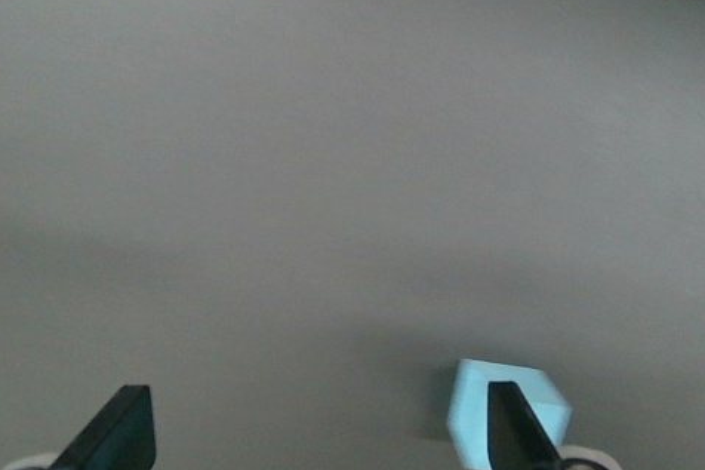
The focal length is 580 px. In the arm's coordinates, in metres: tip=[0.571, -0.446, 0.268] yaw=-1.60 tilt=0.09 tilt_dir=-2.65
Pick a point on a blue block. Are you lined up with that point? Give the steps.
Blue block: at (470, 390)
Spot straight below the gripper: (327, 225)
Error right in the image ~ 0.107 m
Error up in the image ~ -0.132 m
Image right, in the arm's axes = (cos(yaw), sin(yaw)) = (cos(-1.60), sin(-1.60)) = (-0.029, -1.000)
Image up, in the arm's axes = (-sin(yaw), cos(yaw)) = (1.000, -0.029)
Move = error right * image right + error up * image up = 0.107 * (-0.029, -1.000) + (-0.132) * (1.000, -0.029) = (-0.135, -0.103) m
Target = tip + move = (0.571, -0.446) + (-0.135, -0.103) = (0.436, -0.549) m
Distance to move = sqrt((-0.135)**2 + (-0.103)**2) = 0.170 m
Lined up (within 0.02 m)? 0.170 >= 0.02, so no
